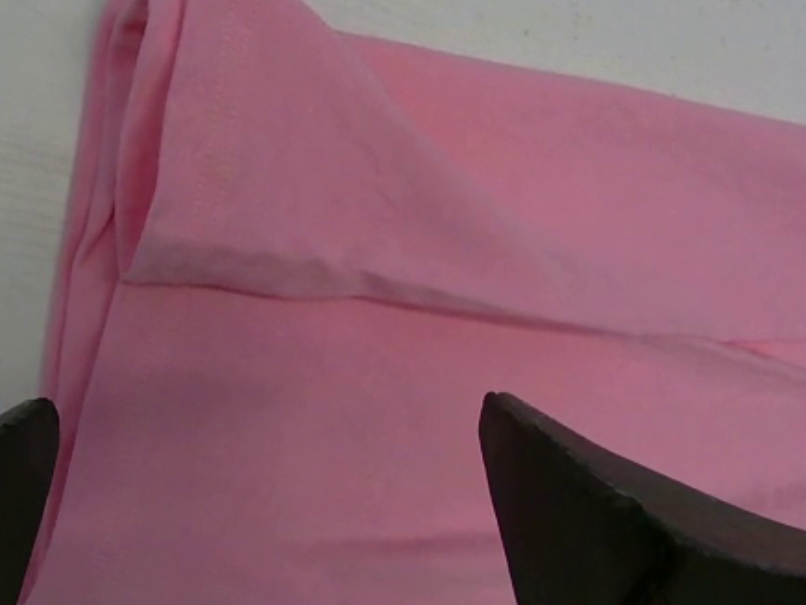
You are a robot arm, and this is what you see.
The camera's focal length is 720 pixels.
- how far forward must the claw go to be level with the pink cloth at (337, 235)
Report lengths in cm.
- 7.5cm
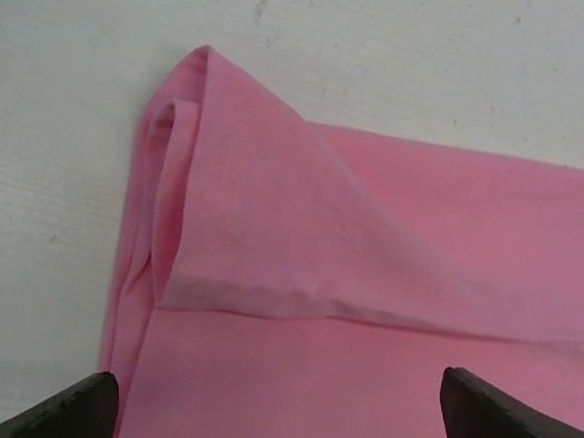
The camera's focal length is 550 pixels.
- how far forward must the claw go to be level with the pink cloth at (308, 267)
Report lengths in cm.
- 7.6cm
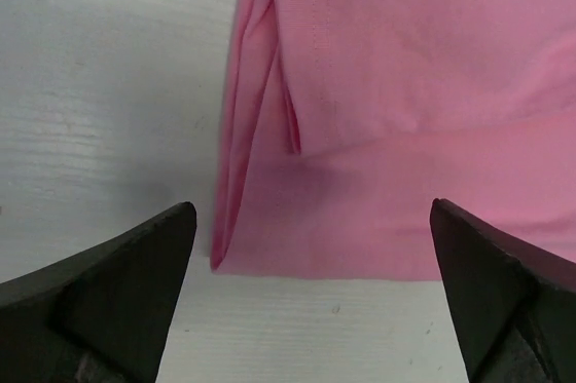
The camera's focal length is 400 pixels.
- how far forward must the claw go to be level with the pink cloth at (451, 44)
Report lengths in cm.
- 7.8cm
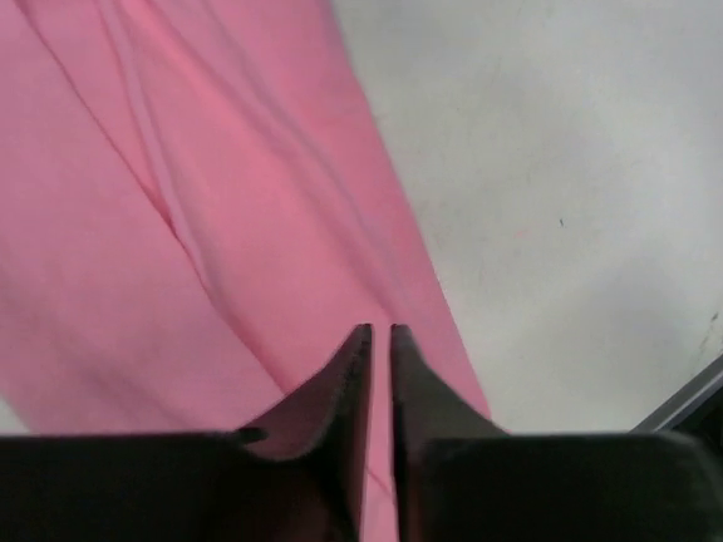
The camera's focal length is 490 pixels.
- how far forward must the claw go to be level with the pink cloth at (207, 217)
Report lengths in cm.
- 10.6cm
